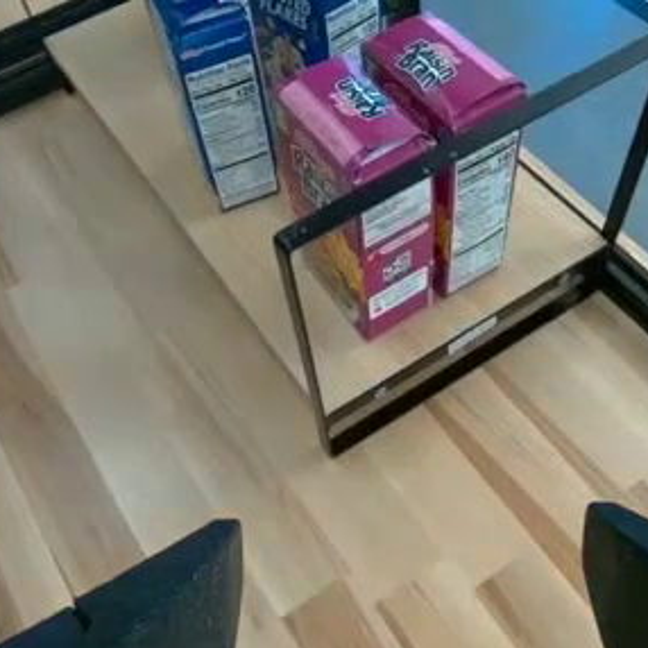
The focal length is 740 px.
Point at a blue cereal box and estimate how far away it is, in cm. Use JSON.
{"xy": [207, 37], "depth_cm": 36.1}
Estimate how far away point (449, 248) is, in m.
0.372
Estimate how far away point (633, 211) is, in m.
1.593
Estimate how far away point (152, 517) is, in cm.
41.2
